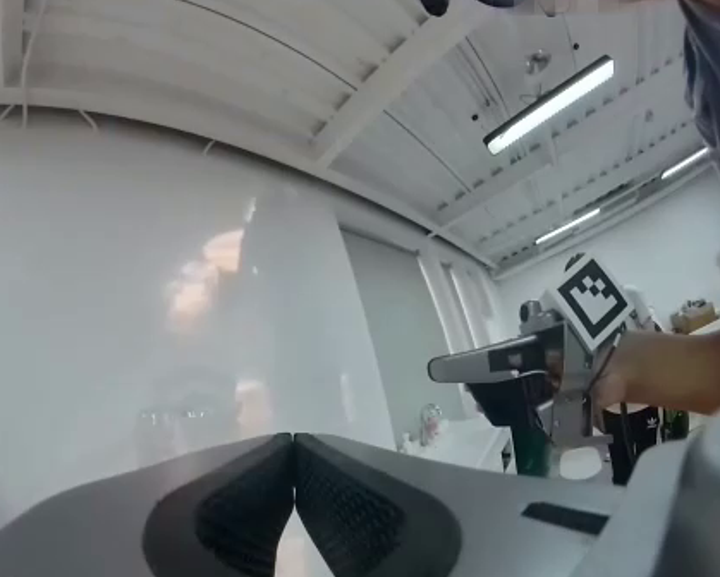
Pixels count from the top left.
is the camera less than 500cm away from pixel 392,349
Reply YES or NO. YES
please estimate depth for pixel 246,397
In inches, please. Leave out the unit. 35.0
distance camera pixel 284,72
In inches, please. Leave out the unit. 48.3
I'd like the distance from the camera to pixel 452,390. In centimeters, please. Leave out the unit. 255.2
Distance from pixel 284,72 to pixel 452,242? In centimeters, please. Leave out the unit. 313.4
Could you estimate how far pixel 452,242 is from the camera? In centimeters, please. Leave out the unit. 378.6
